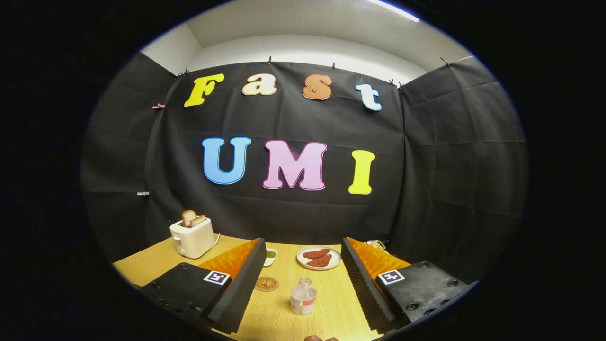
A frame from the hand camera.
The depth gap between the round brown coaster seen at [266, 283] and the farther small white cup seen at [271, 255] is 17.0 centimeters.
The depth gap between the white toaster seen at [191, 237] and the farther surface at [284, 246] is 21.5 centimeters.
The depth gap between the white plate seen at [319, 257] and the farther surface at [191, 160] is 21.6 centimeters.
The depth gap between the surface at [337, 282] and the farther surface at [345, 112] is 45.5 centimeters.
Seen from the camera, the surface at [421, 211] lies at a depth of 69.2 centimeters.
